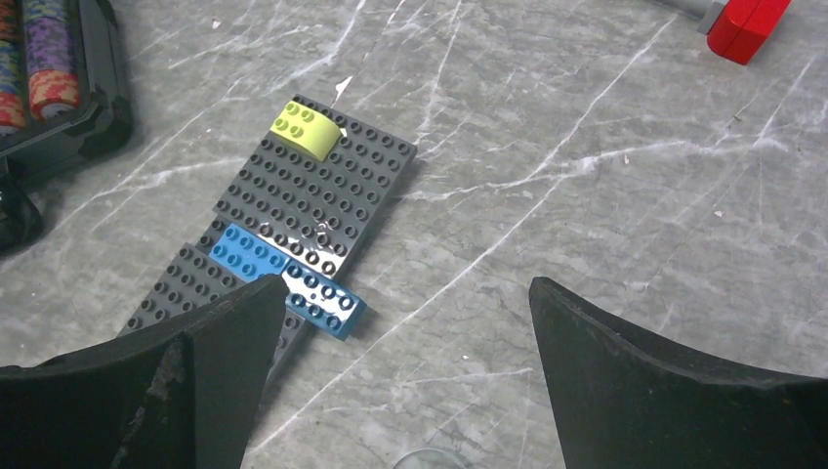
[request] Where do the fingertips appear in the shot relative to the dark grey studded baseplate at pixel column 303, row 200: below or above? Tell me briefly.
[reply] In the shot, the fingertips are below the dark grey studded baseplate at pixel column 303, row 200.
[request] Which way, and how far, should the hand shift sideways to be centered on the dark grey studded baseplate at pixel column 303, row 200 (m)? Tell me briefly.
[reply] 0.090m to the left, approximately.
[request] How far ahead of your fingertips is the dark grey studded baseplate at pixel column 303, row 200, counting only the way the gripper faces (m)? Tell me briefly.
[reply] I'd say 0.157m.
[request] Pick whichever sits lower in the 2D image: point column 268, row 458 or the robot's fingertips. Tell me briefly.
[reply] Point column 268, row 458 is lower in the 2D image.
